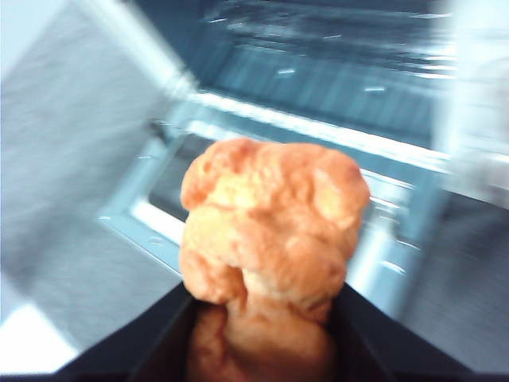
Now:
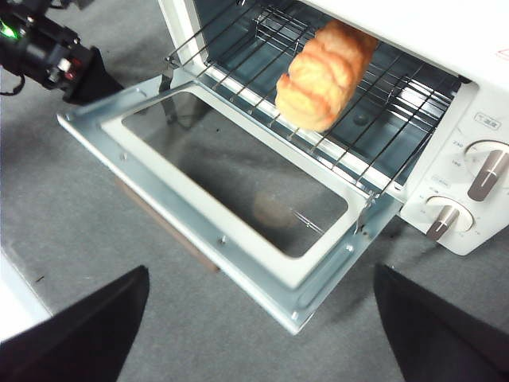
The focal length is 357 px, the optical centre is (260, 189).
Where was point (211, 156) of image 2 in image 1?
hidden
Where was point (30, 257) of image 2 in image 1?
[81, 330]
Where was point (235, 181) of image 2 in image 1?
hidden
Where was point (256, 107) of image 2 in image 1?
[255, 116]
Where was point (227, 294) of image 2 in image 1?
hidden
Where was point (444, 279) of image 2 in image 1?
out of view
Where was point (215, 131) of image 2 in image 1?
hidden
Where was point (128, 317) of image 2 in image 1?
on the gripper
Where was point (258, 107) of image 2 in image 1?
[257, 116]
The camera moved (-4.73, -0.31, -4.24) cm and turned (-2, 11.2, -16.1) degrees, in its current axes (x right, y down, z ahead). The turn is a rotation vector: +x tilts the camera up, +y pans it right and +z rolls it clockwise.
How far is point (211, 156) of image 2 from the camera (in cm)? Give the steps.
Same point in image 1: hidden, so can't triangulate
Depth by eye: about 41.8 cm
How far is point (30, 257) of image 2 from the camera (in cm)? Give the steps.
Same point in image 1: (81, 330)
Lens distortion: small
With the camera's turn undone = (81, 330) rotated by (2, -11.2, 16.1) degrees = (-50, 262)
Disparity in x = -50 - 30 = -80 px
Pixels from centre = -50 - 260 = -310 px
Depth = (focal length * move right - pixels from centre * move ahead) / disparity = (357 * (-4.73) - (-310) * (-4.24)) / (-80) = (-1688.61 - 1314.4) / (-80) = -3003.01 / (-80) = 37.5 cm
